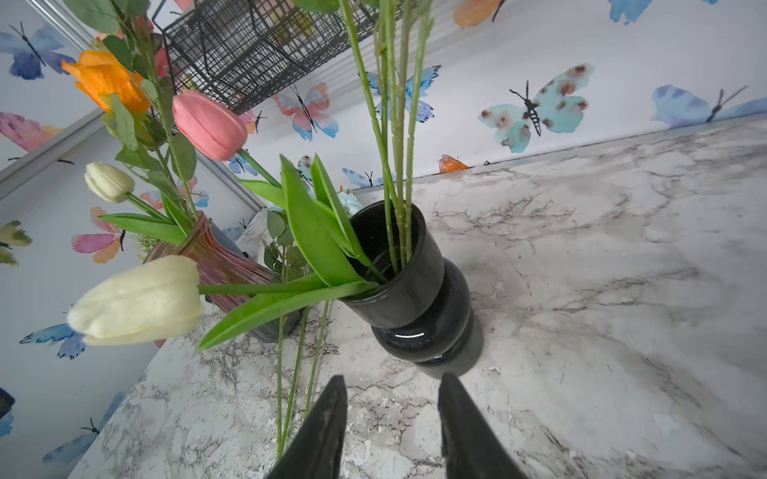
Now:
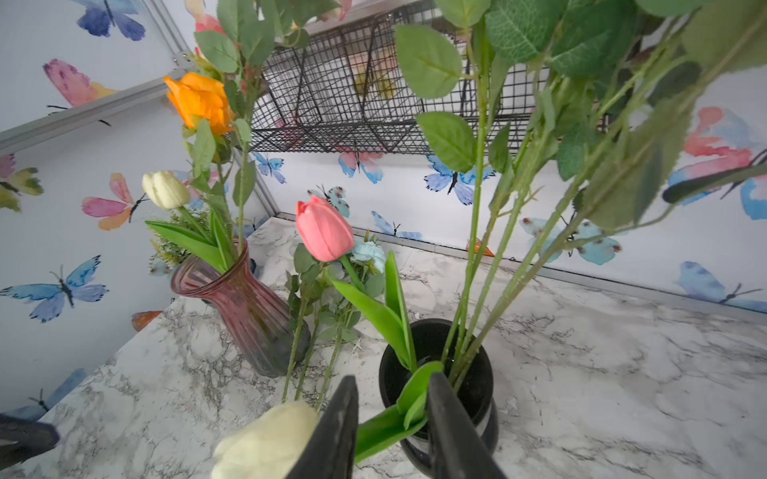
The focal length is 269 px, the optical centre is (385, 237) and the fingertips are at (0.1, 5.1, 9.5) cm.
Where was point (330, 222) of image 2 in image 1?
[205, 109]
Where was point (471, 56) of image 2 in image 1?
out of view
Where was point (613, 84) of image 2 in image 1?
out of view
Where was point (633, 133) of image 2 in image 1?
out of view
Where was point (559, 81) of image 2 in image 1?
out of view
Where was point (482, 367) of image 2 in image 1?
[419, 227]
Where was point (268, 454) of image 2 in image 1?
[125, 287]
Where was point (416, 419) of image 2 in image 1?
[339, 277]
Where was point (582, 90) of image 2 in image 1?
out of view
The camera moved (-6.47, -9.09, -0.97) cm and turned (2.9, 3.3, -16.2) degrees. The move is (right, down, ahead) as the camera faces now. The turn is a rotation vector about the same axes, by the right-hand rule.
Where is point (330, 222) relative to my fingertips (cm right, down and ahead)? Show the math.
In image 1: (205, 109)
Lens distortion: small
Corrected for the turn = (205, 109) rotated by (-2.9, -3.3, 16.2) degrees = (229, 74)
Shift in y = 74 - 222 = -148 px
Pixels from centre = 74 - 237 = -163 px
Depth = (focal length × move down - pixels from centre × move ahead) / shift = (269 × (-9.09) - (-163) × (-0.97)) / (-148) = (-2445.21 - 158.11) / (-148) = -2603.32 / (-148) = 17.6 cm
Right of the camera = (x - centre x) × depth / focal length = (330 - 385) × 17.6 / 269 = -3.6 cm
Down from the camera = (y - centre y) × depth / focal length = (222 - 237) × 17.6 / 269 = -1.0 cm
Offset = (right, down, depth) - fingertips = (-3.6, -1.0, 17.6) - (0.1, 5.1, 9.5) = (-3.7, -6.1, 8.1) cm
Between the fingers? no
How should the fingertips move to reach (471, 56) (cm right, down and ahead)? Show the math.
In image 1: out of view, so can't triangulate
Depth ≈ 16.2 cm
Right of the camera ≈ 5.2 cm
Down from the camera ≈ -10.2 cm
Offset = (right, down, depth) - fingertips = (5.2, -10.2, 16.2) - (0.1, 5.1, 9.5) = (5.1, -15.3, 6.7) cm
Between the fingers? no
